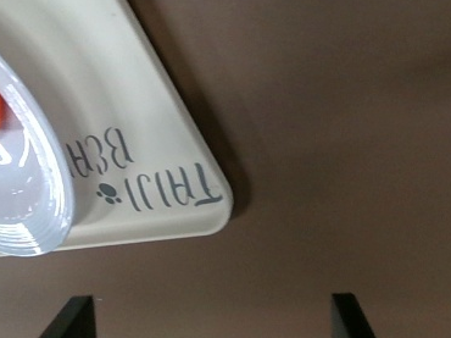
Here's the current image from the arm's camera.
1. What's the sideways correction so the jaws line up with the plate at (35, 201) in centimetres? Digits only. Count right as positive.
-14.5
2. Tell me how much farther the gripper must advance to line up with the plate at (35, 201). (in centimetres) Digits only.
19.0
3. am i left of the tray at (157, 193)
No
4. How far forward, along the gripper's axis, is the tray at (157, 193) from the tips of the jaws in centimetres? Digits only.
16.1
